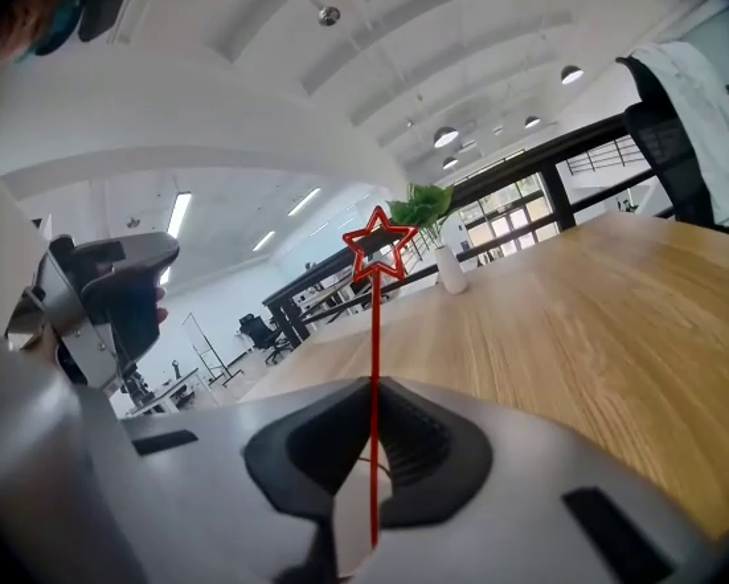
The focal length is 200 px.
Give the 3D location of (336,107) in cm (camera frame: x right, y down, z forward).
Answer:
(-57.5, -352.4, 296.9)

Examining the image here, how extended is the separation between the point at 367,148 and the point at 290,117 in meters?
2.648

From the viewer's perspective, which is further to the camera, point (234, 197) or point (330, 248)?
point (330, 248)

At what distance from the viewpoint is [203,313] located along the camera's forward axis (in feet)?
16.925

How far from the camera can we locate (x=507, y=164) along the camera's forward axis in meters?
0.459

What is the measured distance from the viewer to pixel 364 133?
4.034 m

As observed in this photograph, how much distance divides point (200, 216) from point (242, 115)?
3646mm

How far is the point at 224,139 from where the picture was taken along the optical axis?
42.10 inches

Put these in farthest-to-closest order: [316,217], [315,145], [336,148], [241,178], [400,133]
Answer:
[316,217], [400,133], [241,178], [336,148], [315,145]

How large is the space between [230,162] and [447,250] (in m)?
1.752

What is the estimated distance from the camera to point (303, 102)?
7.551 ft

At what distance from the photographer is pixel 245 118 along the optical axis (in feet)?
4.191

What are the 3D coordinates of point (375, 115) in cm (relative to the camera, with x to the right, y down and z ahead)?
(19.7, -385.1, 347.4)

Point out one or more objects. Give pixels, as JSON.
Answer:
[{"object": "white cloth", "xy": [695, 92]}, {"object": "star", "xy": [379, 248]}, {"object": "white vase", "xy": [438, 250]}, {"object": "stick", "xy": [375, 343]}]

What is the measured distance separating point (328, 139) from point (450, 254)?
10.200 ft

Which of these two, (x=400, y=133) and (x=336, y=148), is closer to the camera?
(x=336, y=148)

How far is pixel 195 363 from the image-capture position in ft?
14.512

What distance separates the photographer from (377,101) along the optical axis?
10.380 ft
